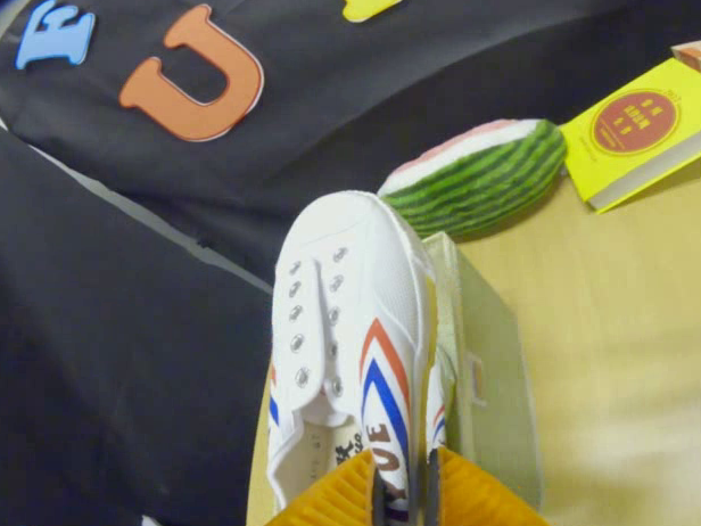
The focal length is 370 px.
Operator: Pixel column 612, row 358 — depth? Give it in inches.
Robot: 5.9 inches
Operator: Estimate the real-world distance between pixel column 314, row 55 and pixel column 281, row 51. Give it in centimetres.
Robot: 5.5 centimetres
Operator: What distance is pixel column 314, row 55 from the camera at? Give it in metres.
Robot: 0.463 metres
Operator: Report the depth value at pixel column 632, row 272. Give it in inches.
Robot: 6.7 inches
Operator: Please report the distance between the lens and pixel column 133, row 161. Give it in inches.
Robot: 26.6 inches
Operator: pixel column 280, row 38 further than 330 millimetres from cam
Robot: Yes
